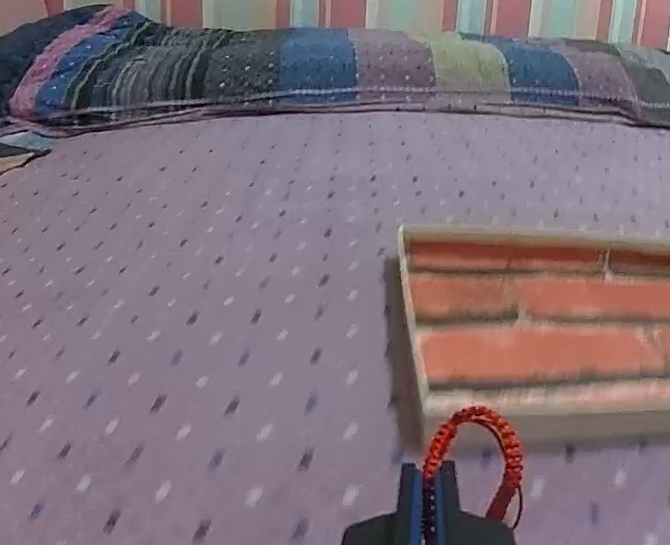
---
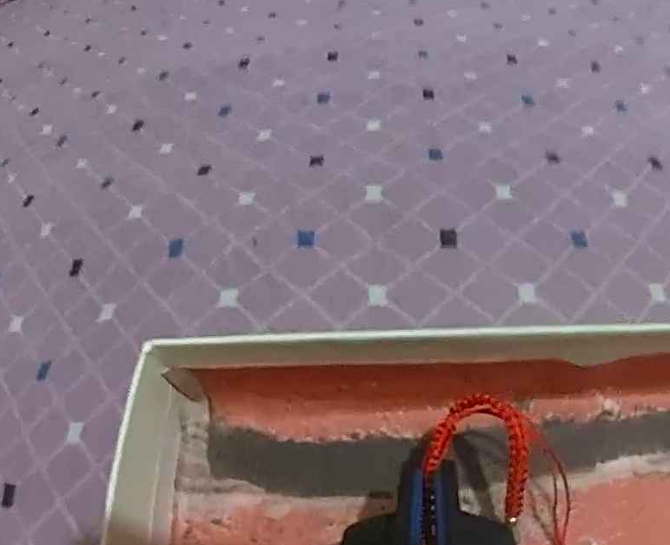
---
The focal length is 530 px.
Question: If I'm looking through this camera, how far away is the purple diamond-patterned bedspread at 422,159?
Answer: Somewhere near 23.2cm.

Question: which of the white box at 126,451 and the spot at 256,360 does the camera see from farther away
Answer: Looks like the spot at 256,360.

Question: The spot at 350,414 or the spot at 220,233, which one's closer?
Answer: The spot at 350,414, by the look of it.

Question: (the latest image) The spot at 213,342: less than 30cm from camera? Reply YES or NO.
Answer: YES

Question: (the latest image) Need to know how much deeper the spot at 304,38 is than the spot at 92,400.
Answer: The spot at 304,38 is farther by 16.0cm.

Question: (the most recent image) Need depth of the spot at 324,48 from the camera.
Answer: About 31.7cm from the camera.

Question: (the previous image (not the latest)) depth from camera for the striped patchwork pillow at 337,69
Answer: Around 107.8cm.

